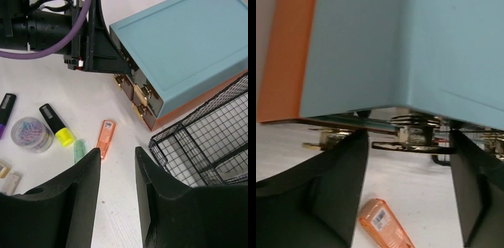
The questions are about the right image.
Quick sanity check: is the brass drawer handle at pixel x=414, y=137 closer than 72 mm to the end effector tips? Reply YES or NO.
YES.
